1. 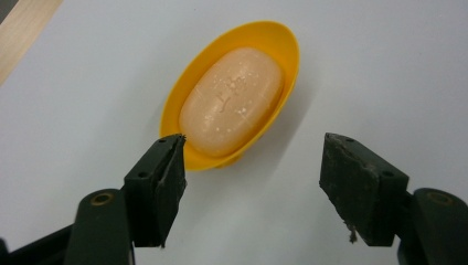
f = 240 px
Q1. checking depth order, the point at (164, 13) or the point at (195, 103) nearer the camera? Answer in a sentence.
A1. Out of the point at (164, 13) and the point at (195, 103), closest to the camera is the point at (195, 103).

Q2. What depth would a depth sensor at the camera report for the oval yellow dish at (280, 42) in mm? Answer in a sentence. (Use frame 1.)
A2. From the lens, the oval yellow dish at (280, 42) is about 190 mm away.

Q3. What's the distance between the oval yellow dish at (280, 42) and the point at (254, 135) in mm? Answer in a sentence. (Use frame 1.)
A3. The 3D distance between the oval yellow dish at (280, 42) and the point at (254, 135) comes to 77 mm.

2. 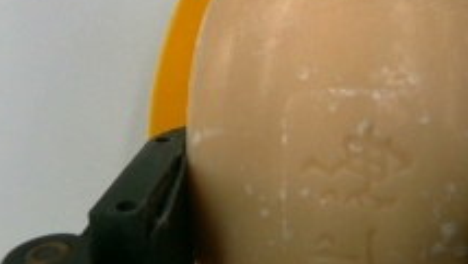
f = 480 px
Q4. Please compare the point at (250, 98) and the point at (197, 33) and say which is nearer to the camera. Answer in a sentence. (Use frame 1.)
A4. Comparing the point at (250, 98) with the point at (197, 33), the nearer to the camera is the point at (250, 98).

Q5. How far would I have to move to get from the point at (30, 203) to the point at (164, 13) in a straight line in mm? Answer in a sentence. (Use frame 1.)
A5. The point at (30, 203) and the point at (164, 13) sit about 237 mm from each other.

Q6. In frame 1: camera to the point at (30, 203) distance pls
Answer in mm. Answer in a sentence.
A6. The estimated depth of the point at (30, 203) from the camera is 229 mm.

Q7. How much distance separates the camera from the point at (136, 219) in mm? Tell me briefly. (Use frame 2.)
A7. The point at (136, 219) is at a depth of 70 mm.

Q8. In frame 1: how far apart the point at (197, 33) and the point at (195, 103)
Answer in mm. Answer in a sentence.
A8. The distance separating the point at (197, 33) and the point at (195, 103) is roughly 102 mm.

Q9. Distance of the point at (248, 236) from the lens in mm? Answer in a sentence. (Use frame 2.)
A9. From the look of it, the point at (248, 236) is 78 mm from the camera.

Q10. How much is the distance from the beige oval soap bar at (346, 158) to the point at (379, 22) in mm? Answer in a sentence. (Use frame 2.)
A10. The real-world distance between the beige oval soap bar at (346, 158) and the point at (379, 22) is approximately 21 mm.

